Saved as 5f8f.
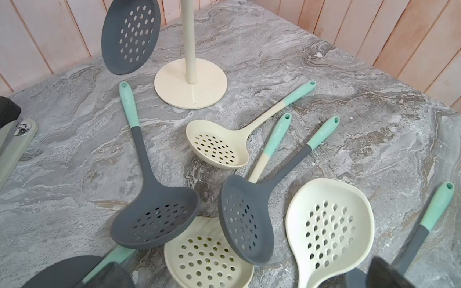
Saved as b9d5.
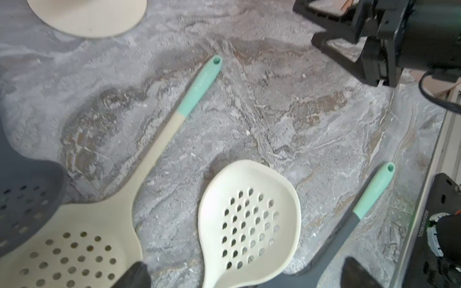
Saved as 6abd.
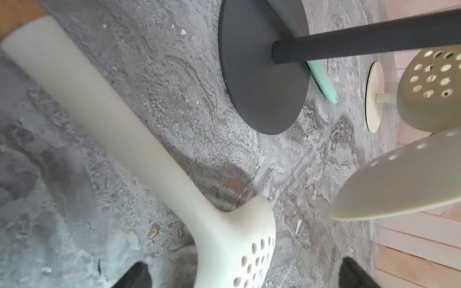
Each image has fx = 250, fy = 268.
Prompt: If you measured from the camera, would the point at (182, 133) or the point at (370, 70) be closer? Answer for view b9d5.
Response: the point at (370, 70)

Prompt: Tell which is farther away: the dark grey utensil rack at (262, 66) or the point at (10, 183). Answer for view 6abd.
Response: the dark grey utensil rack at (262, 66)

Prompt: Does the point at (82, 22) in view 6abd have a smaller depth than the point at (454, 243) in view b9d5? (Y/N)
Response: Y

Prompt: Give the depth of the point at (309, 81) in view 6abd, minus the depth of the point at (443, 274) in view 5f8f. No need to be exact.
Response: -0.05 metres

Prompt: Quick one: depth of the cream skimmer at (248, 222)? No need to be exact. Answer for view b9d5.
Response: about 0.26 metres

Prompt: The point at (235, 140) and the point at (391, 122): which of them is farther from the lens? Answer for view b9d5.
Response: the point at (391, 122)

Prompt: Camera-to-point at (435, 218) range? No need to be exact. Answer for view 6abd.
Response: about 0.67 metres

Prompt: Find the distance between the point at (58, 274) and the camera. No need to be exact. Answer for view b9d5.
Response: about 0.21 metres

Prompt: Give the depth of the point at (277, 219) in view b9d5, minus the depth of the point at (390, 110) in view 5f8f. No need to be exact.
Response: -0.23 metres

